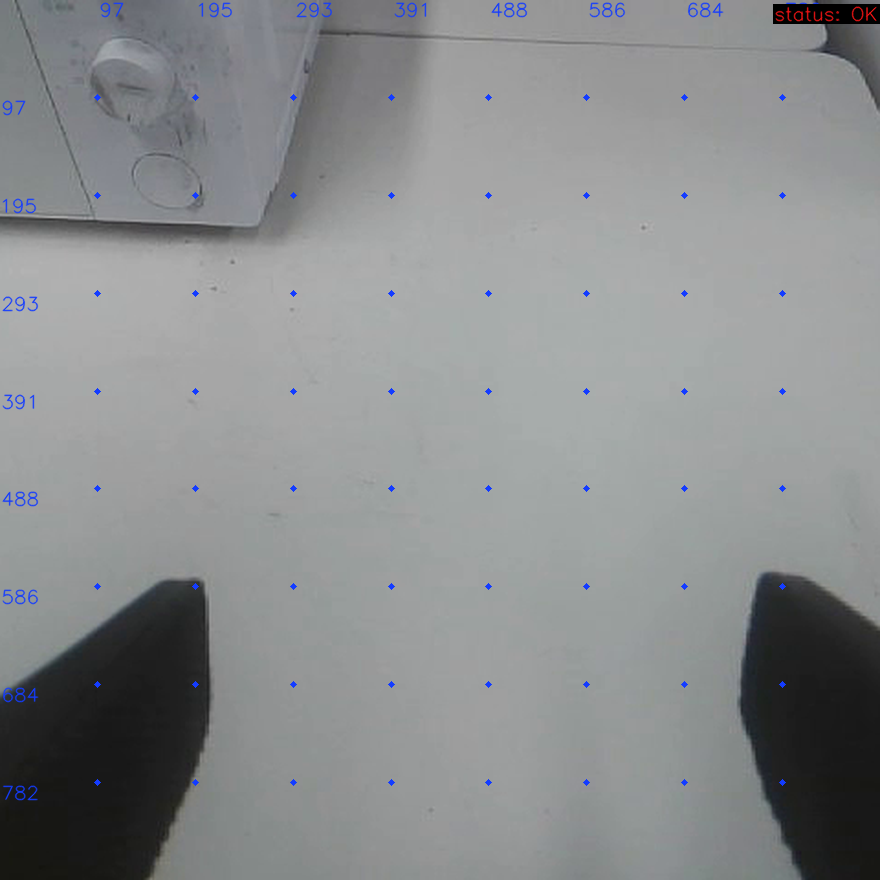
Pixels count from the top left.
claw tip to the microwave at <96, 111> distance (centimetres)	42.9
